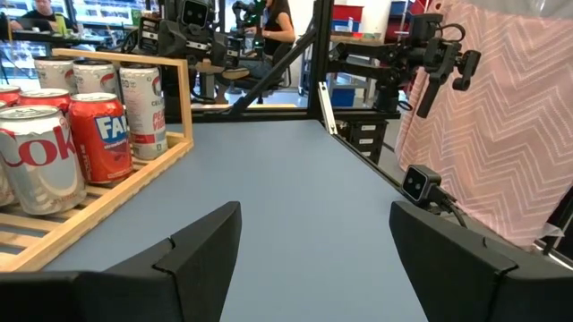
Input: Work out how far the point at (115,62) is from the point at (239,250). In millimeters, please.
Output: They're about 371mm apart.
Input: Where along the depth axis is the point at (452,275), counting from the camera (millimeters)?
Output: Approximately 72mm.
Input: Can you tell how far the point at (36,40) is from the camera (millimeters)?
Output: About 3182mm.
